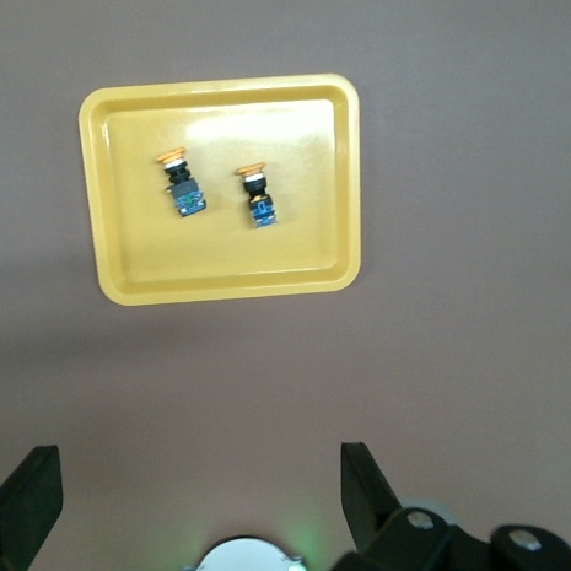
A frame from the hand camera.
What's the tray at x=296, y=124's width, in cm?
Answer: 33.2 centimetres.
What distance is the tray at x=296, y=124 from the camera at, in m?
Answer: 0.592 metres.
